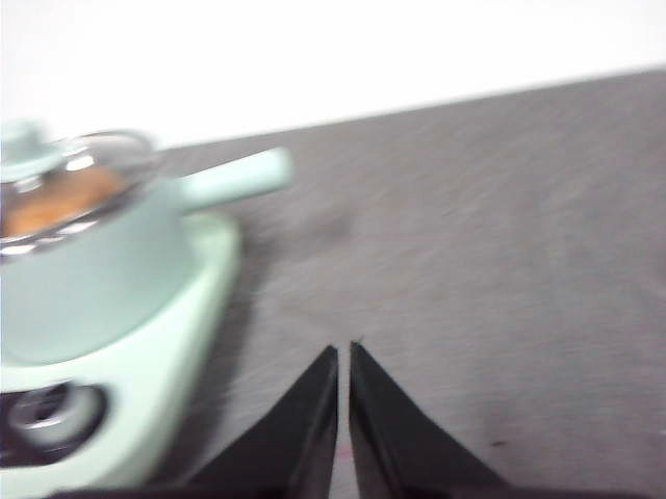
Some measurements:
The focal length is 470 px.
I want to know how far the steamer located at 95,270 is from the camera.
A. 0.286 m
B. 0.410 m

A. 0.286 m

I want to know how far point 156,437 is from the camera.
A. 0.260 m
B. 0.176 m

A. 0.260 m

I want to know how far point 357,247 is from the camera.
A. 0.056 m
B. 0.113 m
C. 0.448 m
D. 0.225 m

C. 0.448 m

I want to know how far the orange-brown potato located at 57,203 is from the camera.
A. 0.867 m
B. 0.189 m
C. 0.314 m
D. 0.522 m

C. 0.314 m

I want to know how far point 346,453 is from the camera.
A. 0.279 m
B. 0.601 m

A. 0.279 m

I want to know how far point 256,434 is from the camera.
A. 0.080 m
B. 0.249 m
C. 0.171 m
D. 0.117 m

A. 0.080 m

